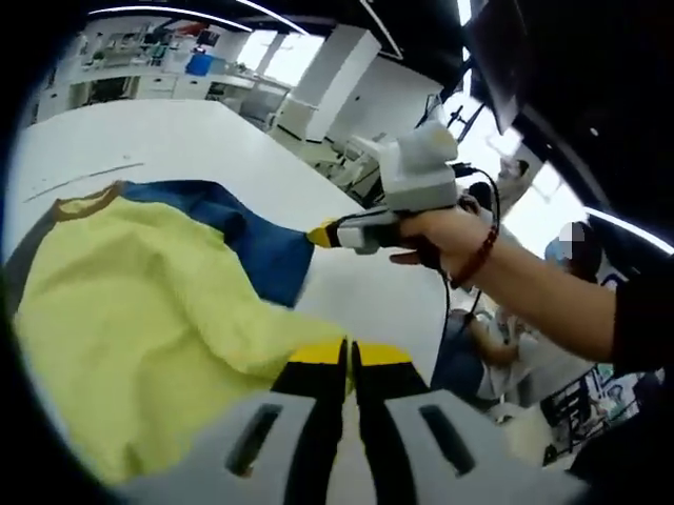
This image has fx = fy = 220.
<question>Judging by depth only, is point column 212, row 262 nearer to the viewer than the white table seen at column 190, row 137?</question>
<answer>yes</answer>
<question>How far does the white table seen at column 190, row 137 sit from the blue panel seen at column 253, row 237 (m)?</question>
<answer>approx. 0.390 m</answer>
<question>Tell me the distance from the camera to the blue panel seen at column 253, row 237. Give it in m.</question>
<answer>approx. 0.265 m</answer>
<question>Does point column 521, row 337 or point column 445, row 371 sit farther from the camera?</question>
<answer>point column 445, row 371</answer>
